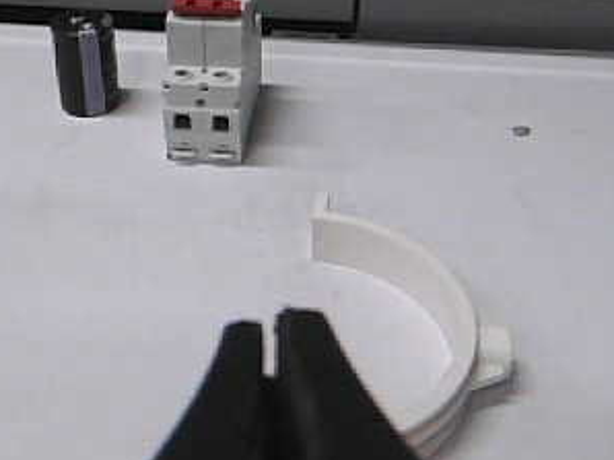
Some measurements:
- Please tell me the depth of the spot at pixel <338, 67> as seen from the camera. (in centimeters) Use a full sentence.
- From the lens, the spot at pixel <338, 67> is about 54.1 cm away.
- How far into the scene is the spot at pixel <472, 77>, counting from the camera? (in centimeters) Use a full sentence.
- The spot at pixel <472, 77> is at a depth of 53.3 cm.
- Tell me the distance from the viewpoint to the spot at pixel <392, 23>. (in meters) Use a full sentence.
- The spot at pixel <392, 23> is at a depth of 0.565 m.
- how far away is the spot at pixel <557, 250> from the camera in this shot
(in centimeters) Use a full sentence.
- The spot at pixel <557, 250> appears at a camera distance of 41.7 cm.
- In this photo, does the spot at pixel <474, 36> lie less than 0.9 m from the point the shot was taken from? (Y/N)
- Y.
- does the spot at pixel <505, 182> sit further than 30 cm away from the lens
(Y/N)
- Y.
